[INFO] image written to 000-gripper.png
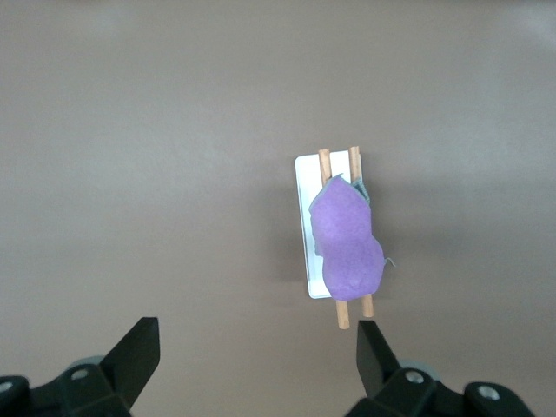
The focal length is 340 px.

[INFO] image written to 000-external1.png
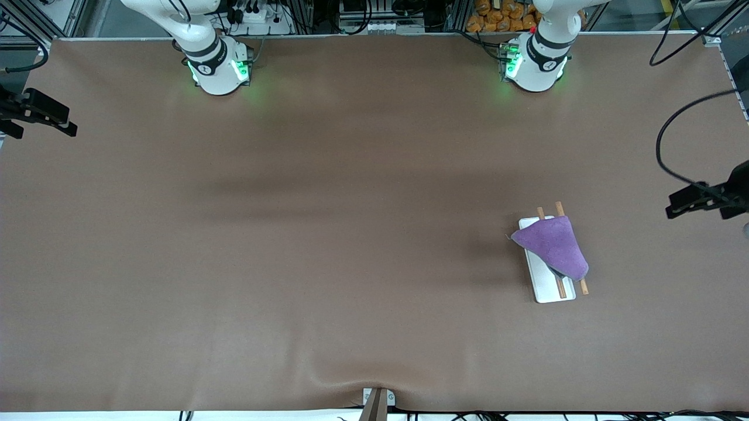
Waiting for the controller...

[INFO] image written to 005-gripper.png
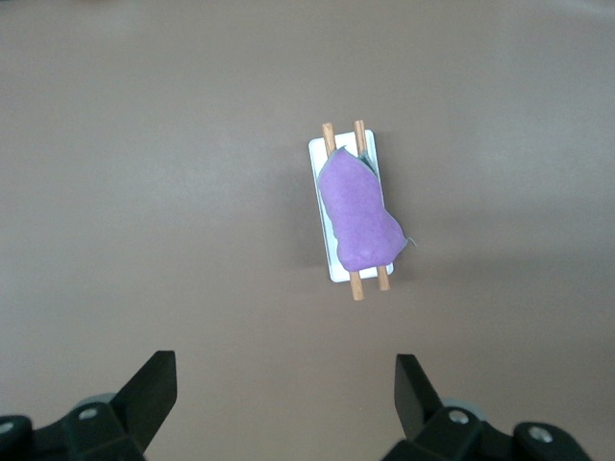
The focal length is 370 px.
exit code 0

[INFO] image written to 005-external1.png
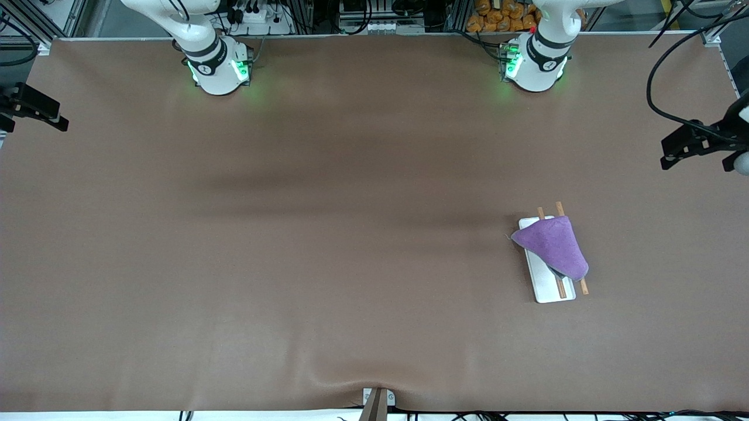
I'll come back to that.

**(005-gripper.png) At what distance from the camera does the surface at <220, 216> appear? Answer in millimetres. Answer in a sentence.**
I'd estimate 644 mm.

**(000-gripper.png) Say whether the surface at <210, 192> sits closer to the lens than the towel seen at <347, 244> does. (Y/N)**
N

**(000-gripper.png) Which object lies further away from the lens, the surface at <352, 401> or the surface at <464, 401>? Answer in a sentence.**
I think the surface at <352, 401>.

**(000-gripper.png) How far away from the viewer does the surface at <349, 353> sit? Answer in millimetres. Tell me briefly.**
Roughly 593 mm from the viewpoint.

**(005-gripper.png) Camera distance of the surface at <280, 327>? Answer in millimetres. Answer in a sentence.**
It's roughly 658 mm from the lens.

